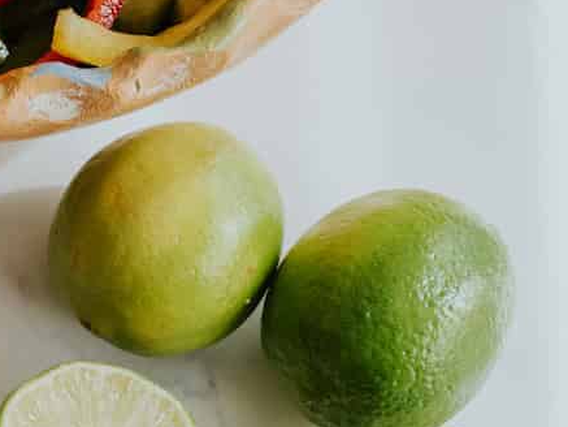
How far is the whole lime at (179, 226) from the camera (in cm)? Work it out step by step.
Endpoints: (47, 240), (283, 240)
Actual span ≈ 5.2 cm
Span in pixels = 283 - 47 = 236 px
Focal length ≈ 3280 px
Depth = focal length × actual span / span in pixels = 3280 × 5.2 / 236 = 72.3 cm
